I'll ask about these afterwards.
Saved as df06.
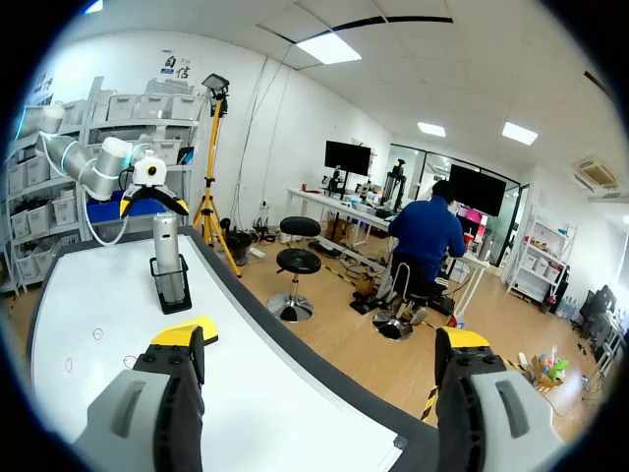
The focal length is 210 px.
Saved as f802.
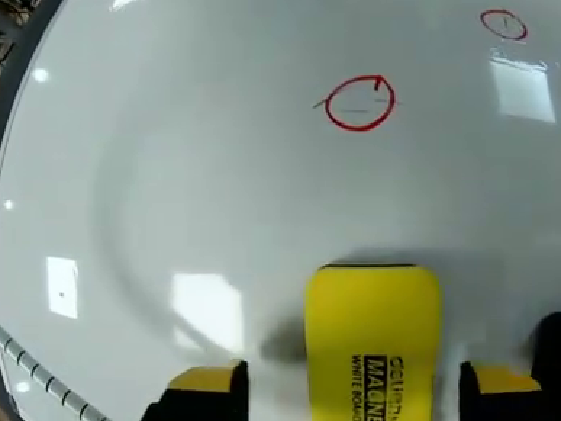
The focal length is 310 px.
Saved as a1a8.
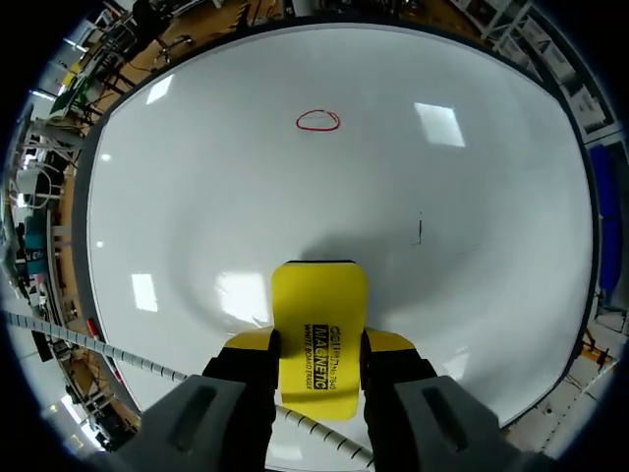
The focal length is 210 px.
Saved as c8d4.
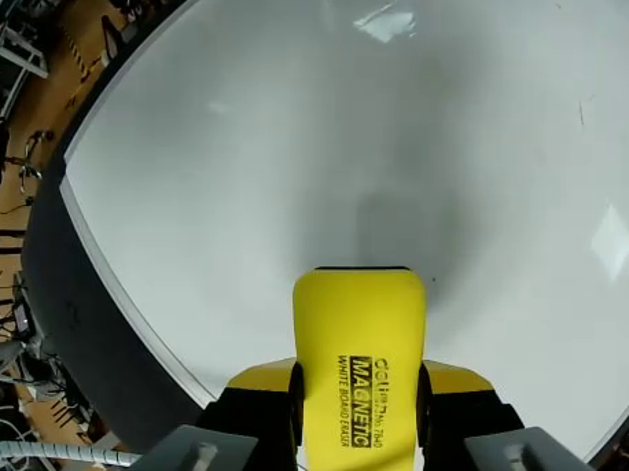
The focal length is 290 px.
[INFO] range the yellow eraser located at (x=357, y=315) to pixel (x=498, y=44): 0.20 m.
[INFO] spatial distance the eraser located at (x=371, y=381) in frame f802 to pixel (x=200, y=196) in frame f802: 0.11 m.
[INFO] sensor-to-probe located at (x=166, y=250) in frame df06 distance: 0.30 m.
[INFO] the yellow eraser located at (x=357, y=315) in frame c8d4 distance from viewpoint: 0.09 m.
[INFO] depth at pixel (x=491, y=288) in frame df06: 2.68 m.
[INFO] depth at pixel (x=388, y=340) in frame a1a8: 0.08 m.
